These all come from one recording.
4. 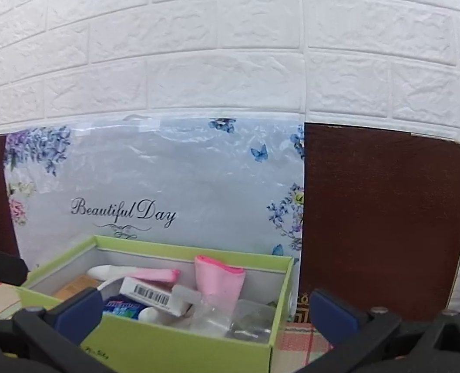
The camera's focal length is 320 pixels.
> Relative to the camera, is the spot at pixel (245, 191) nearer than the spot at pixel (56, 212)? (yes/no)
Yes
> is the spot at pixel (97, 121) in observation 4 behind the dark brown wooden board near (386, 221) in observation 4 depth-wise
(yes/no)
Yes
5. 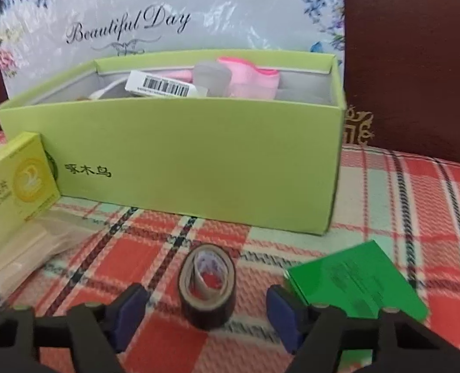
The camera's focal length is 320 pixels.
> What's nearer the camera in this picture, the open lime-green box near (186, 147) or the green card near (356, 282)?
green card
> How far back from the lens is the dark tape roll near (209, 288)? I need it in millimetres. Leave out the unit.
133
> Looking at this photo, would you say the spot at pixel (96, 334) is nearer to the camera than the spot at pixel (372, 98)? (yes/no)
Yes
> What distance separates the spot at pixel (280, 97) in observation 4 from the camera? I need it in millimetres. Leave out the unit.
372
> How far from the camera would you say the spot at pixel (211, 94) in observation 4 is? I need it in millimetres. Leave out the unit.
391
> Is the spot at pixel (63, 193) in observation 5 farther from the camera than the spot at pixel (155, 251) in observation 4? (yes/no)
No
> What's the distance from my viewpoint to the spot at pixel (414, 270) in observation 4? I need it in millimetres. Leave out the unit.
340
